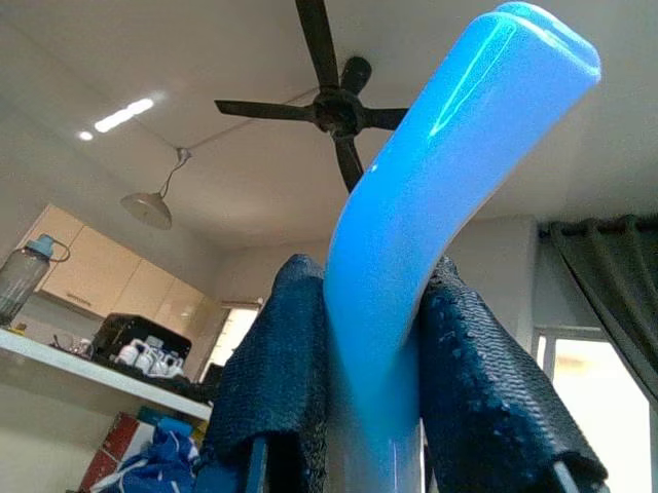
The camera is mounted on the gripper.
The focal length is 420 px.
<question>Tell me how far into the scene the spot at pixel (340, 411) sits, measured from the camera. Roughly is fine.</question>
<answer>approx. 8 centimeters</answer>
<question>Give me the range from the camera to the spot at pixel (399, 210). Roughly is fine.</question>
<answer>approx. 7 centimeters</answer>
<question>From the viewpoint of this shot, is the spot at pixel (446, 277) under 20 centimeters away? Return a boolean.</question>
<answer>true</answer>
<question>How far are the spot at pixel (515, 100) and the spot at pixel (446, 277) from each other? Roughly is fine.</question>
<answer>approx. 3 centimeters</answer>
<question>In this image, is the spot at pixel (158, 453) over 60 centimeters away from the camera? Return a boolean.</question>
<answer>true</answer>
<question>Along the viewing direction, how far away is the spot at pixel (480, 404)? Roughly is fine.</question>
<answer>approx. 6 centimeters</answer>
